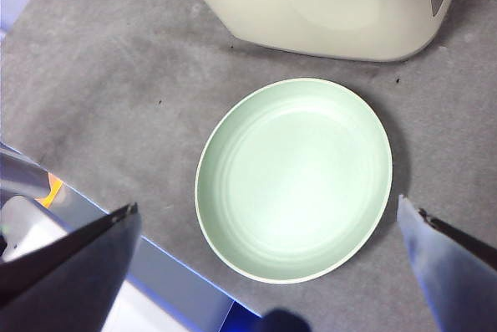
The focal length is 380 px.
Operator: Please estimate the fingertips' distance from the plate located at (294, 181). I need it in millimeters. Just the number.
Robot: 242
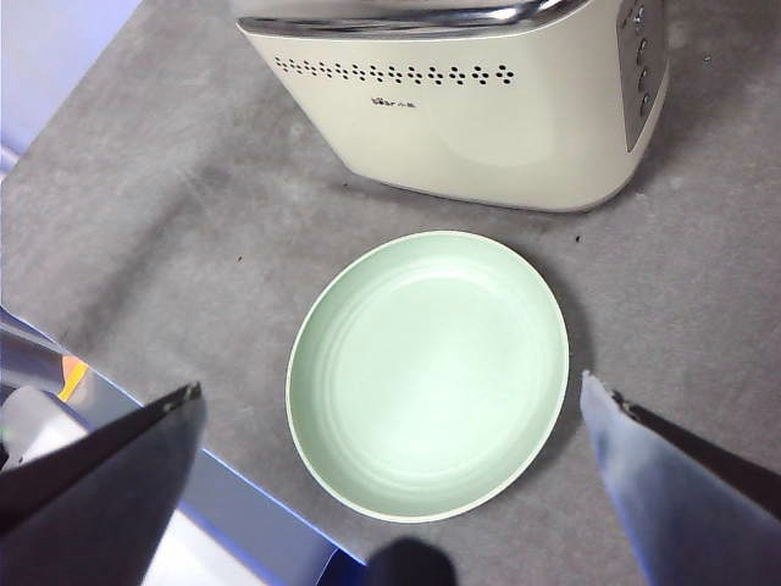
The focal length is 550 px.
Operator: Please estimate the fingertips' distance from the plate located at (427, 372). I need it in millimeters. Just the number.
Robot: 255
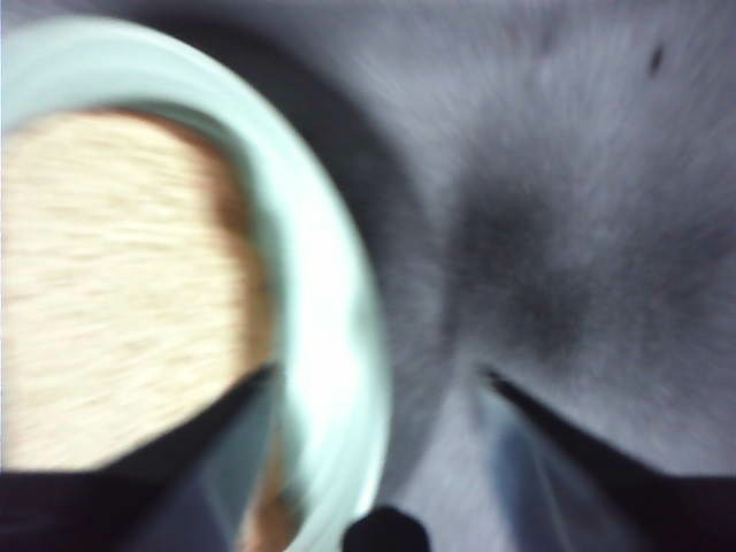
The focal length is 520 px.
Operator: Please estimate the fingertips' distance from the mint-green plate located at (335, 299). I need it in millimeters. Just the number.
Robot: 37
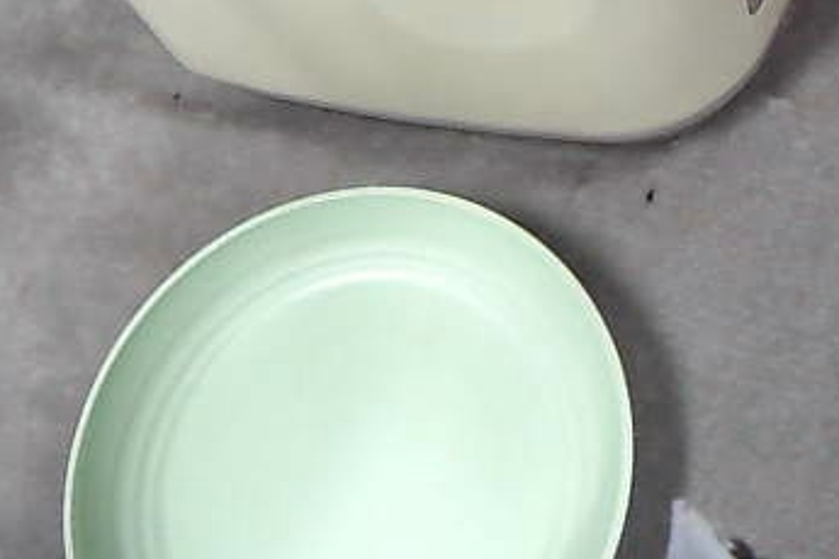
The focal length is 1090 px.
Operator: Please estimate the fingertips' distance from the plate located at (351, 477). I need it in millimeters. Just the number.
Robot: 246
